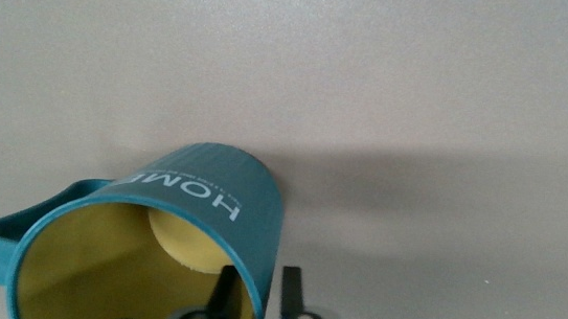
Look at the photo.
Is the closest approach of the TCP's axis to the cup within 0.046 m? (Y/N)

N

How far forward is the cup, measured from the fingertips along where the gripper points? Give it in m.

0.047 m

